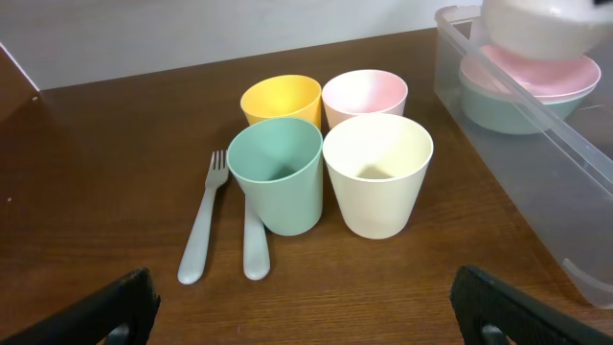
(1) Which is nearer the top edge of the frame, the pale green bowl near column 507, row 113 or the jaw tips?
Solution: the pale green bowl near column 507, row 113
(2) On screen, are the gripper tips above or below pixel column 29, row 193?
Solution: below
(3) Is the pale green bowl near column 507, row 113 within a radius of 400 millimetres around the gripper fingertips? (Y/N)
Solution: Y
